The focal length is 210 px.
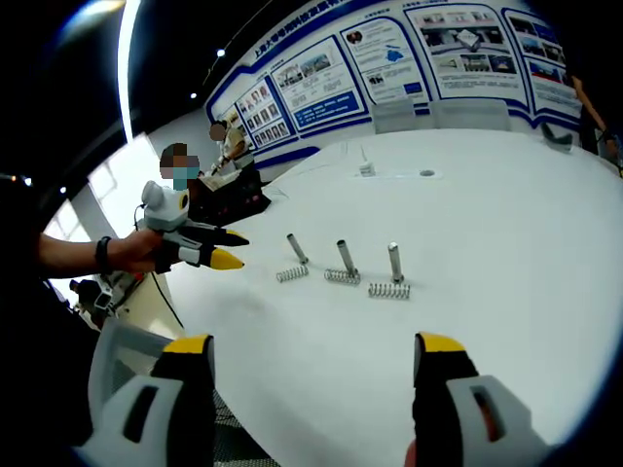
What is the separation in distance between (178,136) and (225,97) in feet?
4.611

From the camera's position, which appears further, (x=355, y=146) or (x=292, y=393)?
(x=355, y=146)

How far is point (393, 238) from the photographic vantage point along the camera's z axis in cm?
30.8

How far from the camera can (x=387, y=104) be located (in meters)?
1.579

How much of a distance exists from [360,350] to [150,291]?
141.67 inches

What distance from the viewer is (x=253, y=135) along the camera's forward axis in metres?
3.277

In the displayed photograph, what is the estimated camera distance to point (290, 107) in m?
2.437

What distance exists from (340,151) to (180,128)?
4.434m

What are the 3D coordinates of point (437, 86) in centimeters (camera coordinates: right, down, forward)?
(114.6, -145.2, 123.7)

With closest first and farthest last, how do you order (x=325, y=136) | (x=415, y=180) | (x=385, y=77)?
(x=415, y=180) → (x=385, y=77) → (x=325, y=136)

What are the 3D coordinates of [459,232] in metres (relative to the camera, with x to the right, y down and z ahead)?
(0.222, -0.014, 0.256)

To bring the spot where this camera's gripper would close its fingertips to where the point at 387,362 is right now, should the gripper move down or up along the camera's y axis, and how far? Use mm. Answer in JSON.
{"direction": "down", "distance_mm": 58}

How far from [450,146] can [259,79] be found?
306.2 centimetres

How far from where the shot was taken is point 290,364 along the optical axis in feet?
0.671

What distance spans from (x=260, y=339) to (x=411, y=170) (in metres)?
0.514

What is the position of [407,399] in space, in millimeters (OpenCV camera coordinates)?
(83, 142, 128)

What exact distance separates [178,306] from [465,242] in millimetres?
581

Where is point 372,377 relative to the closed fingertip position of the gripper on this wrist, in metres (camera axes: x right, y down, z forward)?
(0.051, 0.071, 0.035)

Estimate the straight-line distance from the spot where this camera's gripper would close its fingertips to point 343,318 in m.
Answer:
0.115

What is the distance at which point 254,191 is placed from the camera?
0.640 m

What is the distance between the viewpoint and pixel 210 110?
346.5 centimetres

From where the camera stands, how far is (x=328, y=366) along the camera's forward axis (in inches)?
7.42

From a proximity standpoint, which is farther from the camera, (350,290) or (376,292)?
(350,290)

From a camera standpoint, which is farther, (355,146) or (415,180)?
(355,146)

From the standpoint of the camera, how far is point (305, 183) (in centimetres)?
70.4

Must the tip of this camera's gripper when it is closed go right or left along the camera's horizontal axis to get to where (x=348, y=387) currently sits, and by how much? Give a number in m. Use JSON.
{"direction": "right", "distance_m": 0.029}

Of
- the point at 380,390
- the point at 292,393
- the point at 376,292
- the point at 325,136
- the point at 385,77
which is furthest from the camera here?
the point at 325,136
